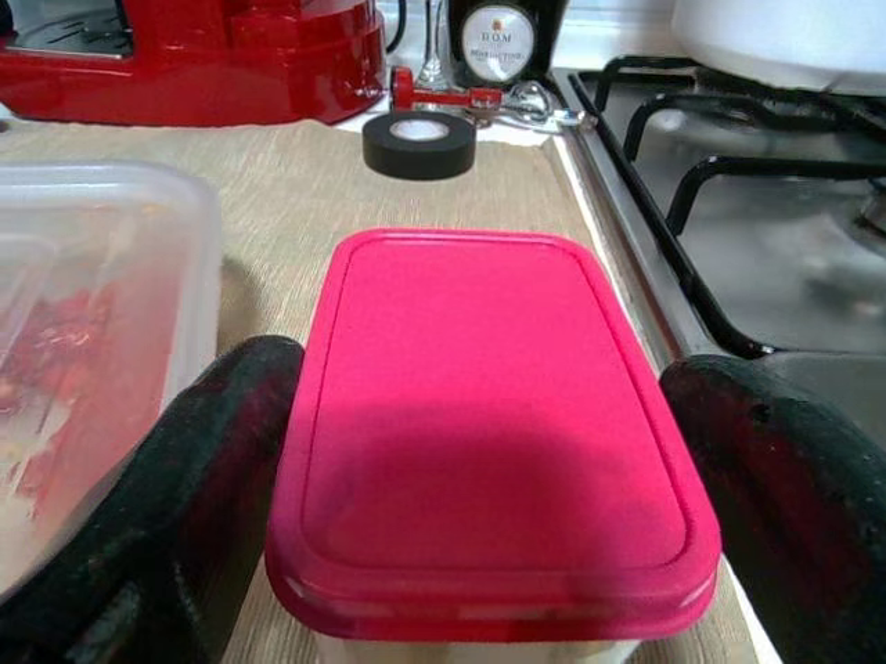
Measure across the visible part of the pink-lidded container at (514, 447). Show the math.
Physical span ≈ 5.6 cm
Edge pixels: (285, 447), (684, 447)
Span in pixels = 684 - 285 = 399 px
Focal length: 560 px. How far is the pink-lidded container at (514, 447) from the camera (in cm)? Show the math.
Depth = focal length * physical span / span in pixels = 560 * 5.6 / 399 = 7.9 cm
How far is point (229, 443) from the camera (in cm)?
6.8
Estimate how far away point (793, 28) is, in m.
0.321
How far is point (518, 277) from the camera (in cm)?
11.6
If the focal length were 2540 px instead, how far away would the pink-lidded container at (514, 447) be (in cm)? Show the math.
Depth = focal length * physical span / span in pixels = 2540 * 5.6 / 399 = 35.6 cm
